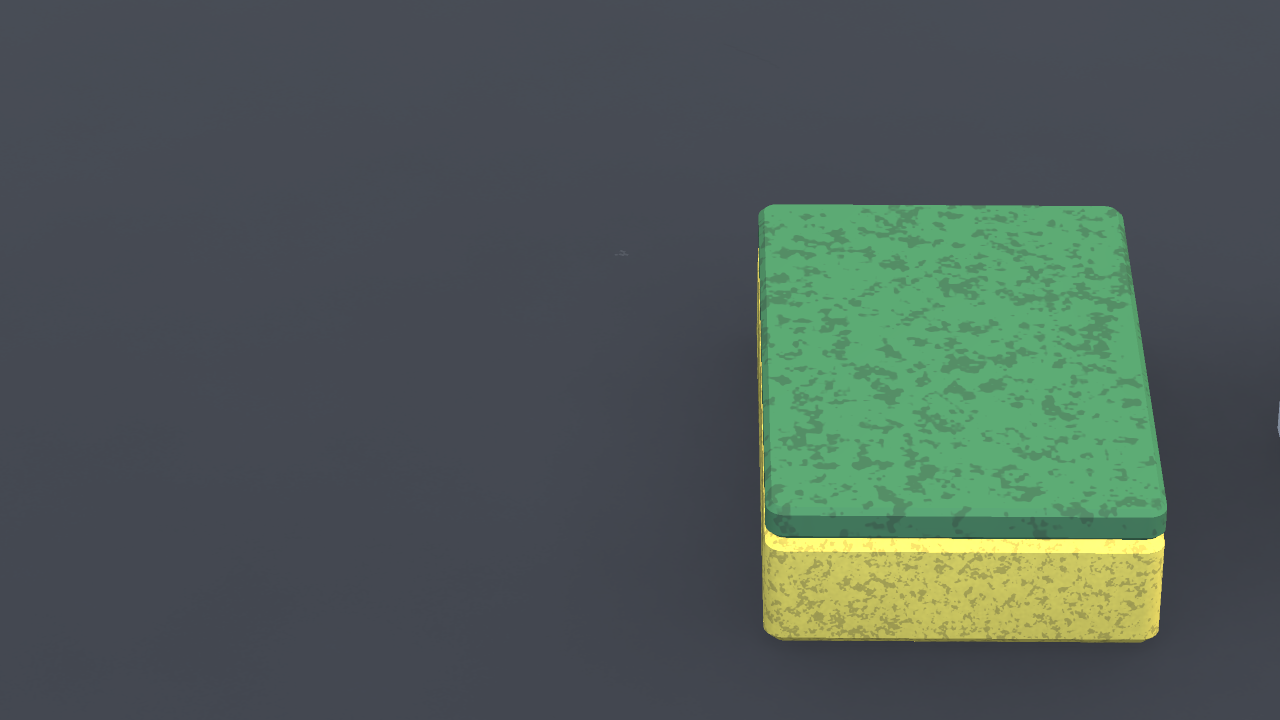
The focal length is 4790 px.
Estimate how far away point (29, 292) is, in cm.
88.6
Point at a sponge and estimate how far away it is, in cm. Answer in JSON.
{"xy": [954, 426], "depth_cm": 79.7}
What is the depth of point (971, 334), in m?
0.822
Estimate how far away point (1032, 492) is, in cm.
78.0
